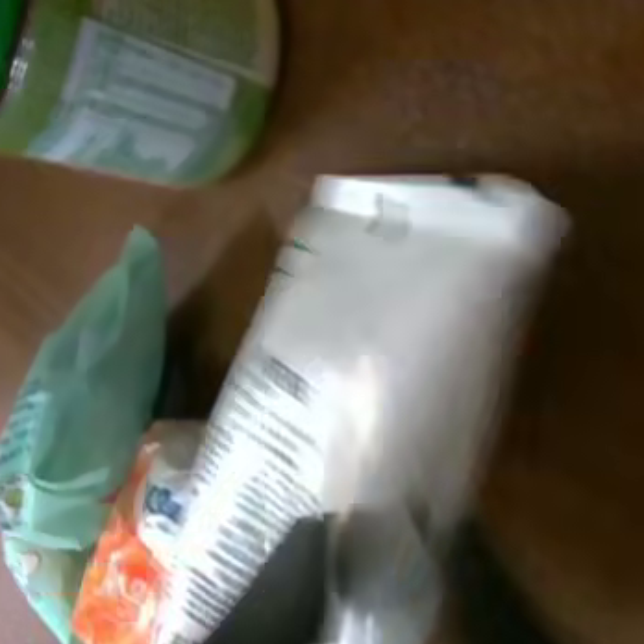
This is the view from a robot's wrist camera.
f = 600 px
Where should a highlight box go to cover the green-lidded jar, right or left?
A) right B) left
B

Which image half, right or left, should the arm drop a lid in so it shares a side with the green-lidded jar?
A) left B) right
A

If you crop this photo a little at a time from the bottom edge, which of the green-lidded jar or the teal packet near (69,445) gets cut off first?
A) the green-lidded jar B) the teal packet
B

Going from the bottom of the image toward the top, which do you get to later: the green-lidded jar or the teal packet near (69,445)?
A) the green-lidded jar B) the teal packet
A

